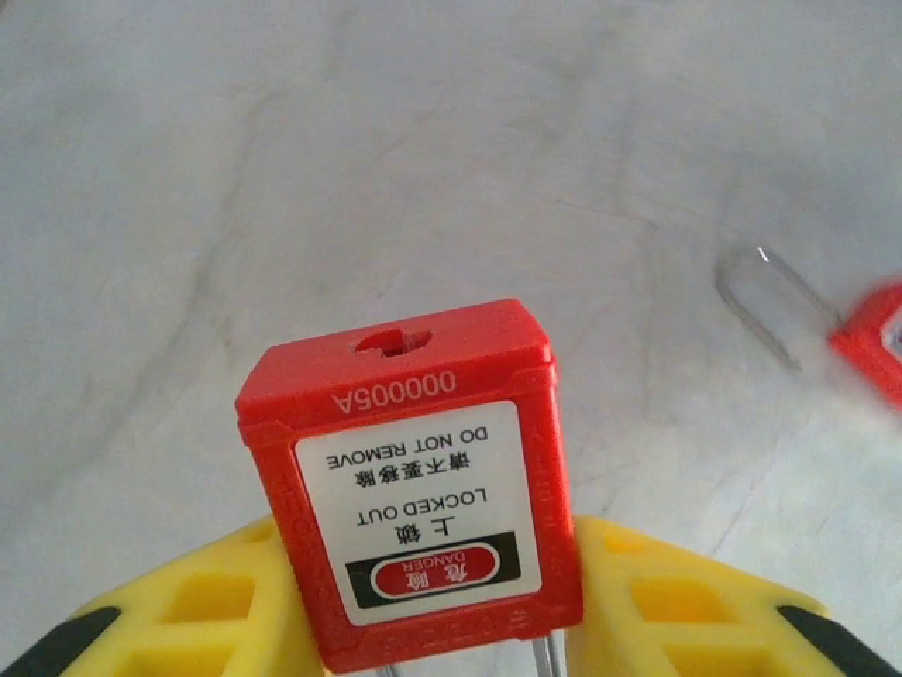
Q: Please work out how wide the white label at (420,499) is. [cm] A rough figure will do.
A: 3 cm
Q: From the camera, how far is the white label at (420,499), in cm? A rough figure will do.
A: 7 cm
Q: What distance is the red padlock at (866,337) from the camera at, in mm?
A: 232 mm
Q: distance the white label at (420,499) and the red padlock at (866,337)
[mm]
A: 246 mm
